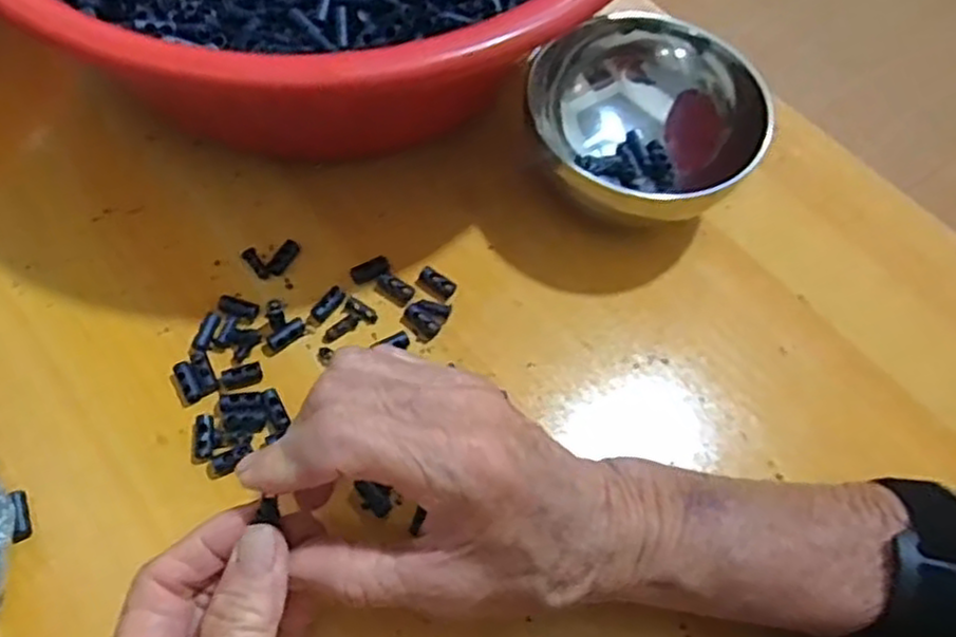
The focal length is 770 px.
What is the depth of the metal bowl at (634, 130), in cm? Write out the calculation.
Endpoints: (526, 116), (774, 116)
Actual size ≈ 12.0 cm
Size in pixels = 774 − 526 = 248 px
Depth = focal length × actual size / size in pixels = 770 × 12.0 / 248 = 37.3 cm
